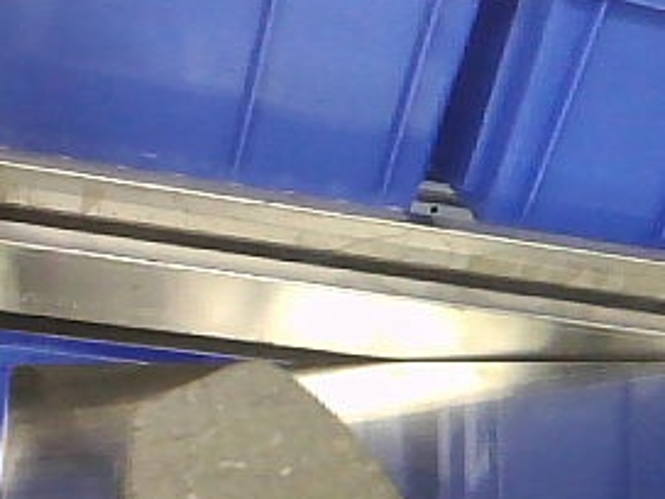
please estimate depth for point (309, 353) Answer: 681 millimeters.
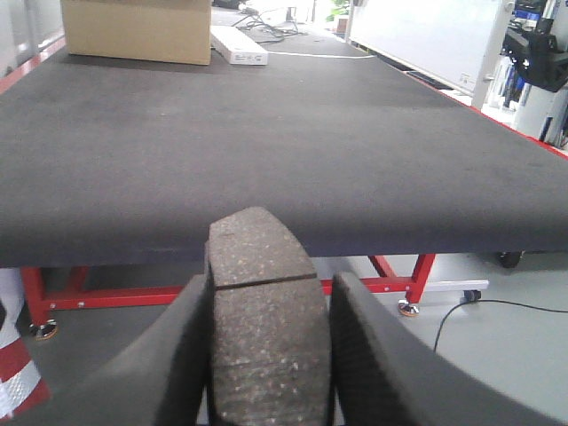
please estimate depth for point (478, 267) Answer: 2017 millimeters.
